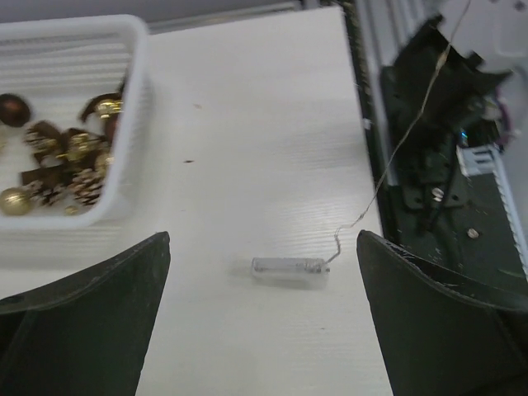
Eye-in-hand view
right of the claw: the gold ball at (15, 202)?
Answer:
No.
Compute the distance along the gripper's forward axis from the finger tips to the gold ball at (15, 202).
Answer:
17.5 cm.
